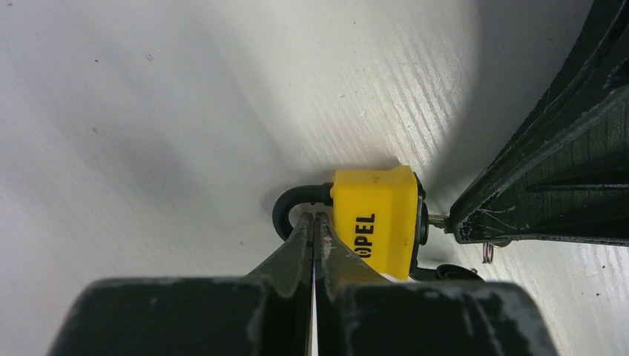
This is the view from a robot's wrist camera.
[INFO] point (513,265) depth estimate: 7 in
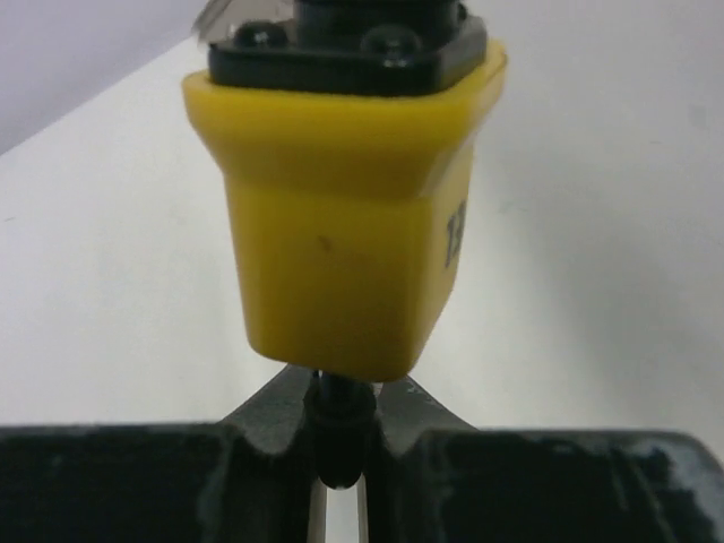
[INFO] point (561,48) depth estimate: 15 in
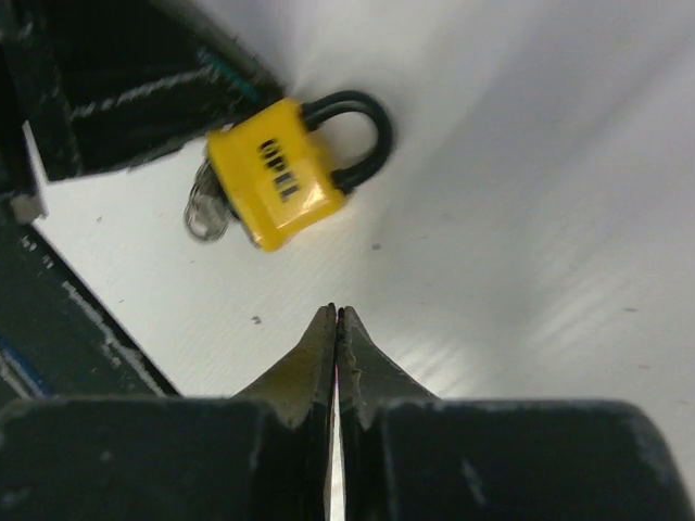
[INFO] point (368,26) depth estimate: 7 in
